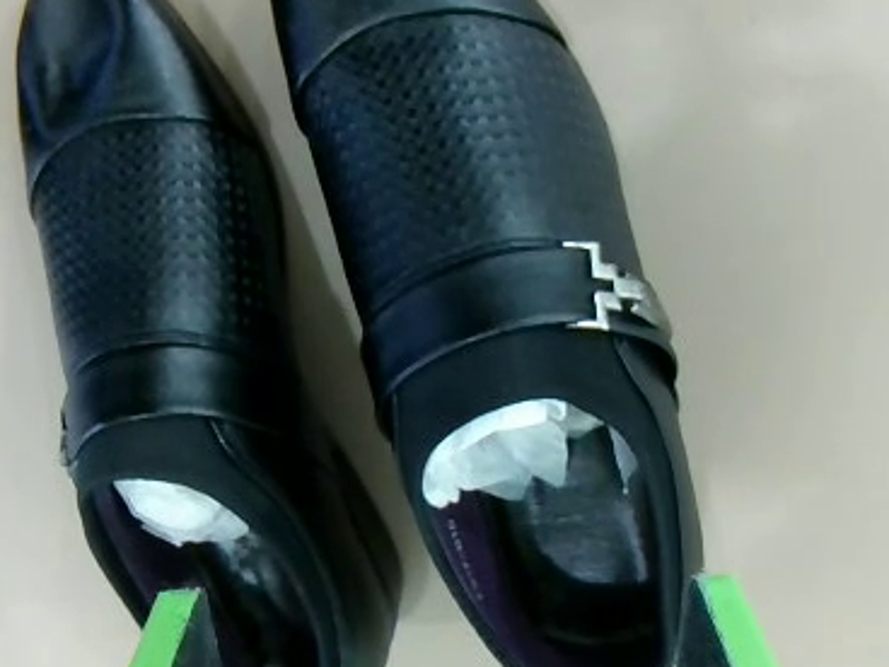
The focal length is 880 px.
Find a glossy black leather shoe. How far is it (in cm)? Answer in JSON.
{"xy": [208, 479], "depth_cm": 22.9}
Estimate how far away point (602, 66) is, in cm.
27.0
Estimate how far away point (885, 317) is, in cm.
27.8
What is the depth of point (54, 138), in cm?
26.2
